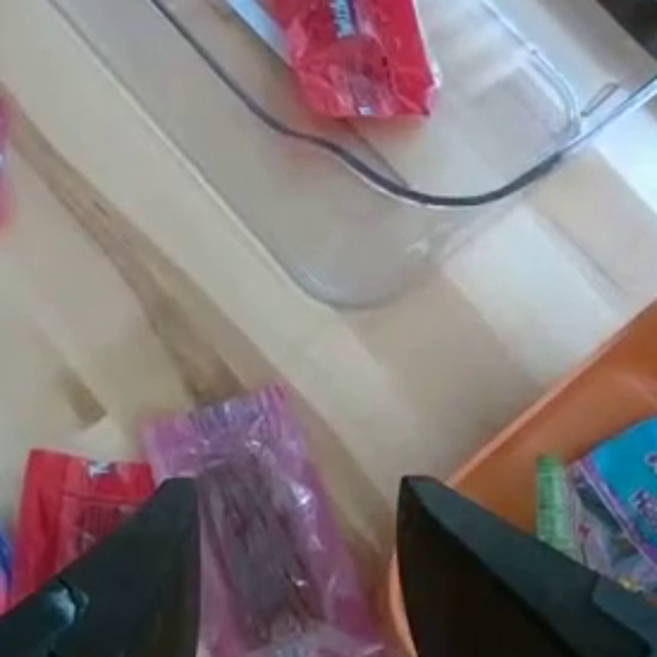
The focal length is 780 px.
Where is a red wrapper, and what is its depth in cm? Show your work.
Pixel: (340, 1)
Edges: (287, 39), (421, 39)
Apparent span = 421 - 287 = 134 px
Physical span: about 5.3 cm
Distance = focal length * physical span / apparent span = 780 * 5.3 / 134 = 30.9 cm
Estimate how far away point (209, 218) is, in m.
0.29
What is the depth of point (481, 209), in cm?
30.2
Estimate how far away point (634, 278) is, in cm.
30.0
